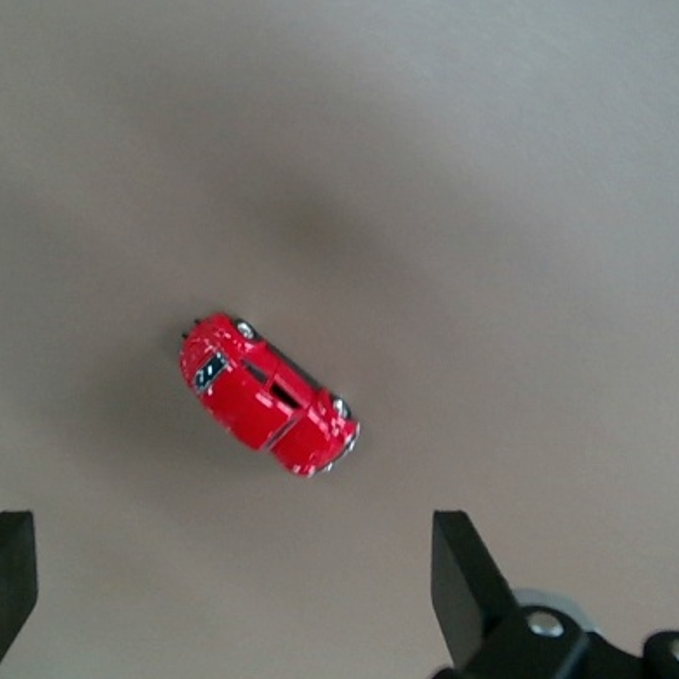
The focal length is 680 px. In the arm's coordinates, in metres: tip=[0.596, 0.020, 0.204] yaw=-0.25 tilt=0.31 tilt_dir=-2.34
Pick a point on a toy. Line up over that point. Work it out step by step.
Toy: pixel (278, 410)
Spot straight below the gripper: (319, 247)
Gap right in the picture ≈ -0.016 m
Gap up in the picture ≈ -0.071 m
Picture right, in the arm's axes = (cos(yaw), sin(yaw)) = (cos(-0.25), sin(-0.25)) = (0.969, -0.247)
Picture up, in the arm's axes = (-sin(yaw), cos(yaw)) = (0.247, 0.969)
Move = gap right × picture right + gap up × picture up = -0.016 × (0.969, -0.247) + (-0.071) × (0.247, 0.969) = (-0.033, -0.065) m
Target = tip + move = (0.596, 0.020) + (-0.033, -0.065) = (0.563, -0.045) m
Length of the move = √((-0.033)² + (-0.065)²) = 0.073 m
Lined up already (within 0.02 m)? 0.073 ≥ 0.02, so no
